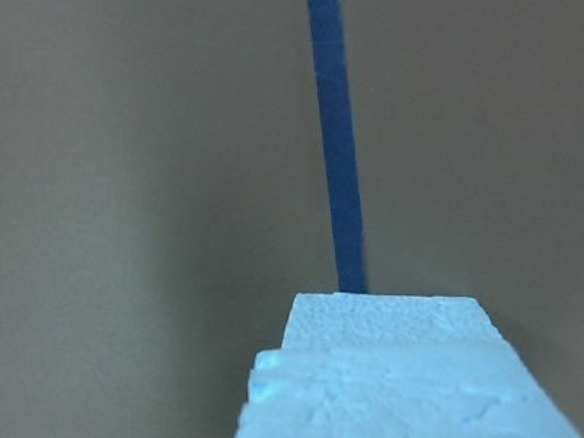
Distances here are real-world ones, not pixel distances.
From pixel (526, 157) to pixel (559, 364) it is 0.069m.
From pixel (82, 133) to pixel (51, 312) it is 0.061m.
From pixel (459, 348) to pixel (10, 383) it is 0.156m.
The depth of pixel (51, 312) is 0.231m.
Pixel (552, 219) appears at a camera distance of 0.210m.
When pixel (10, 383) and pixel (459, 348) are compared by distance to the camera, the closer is pixel (459, 348).
